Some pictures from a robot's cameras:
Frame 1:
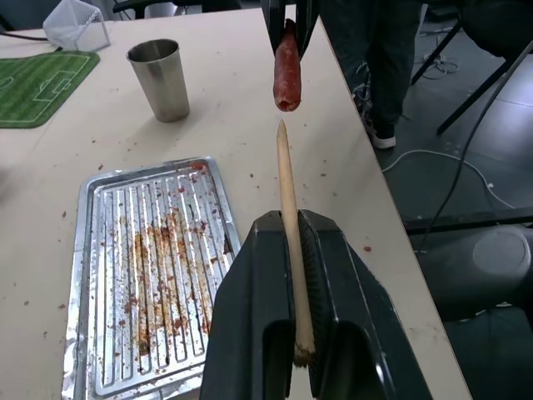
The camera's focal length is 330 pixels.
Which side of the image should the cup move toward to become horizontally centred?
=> Right.
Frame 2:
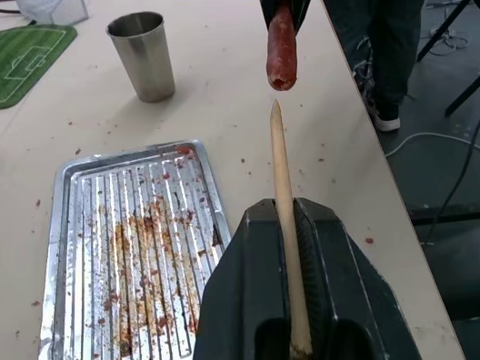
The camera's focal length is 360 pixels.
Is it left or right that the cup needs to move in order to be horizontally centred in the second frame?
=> Right.
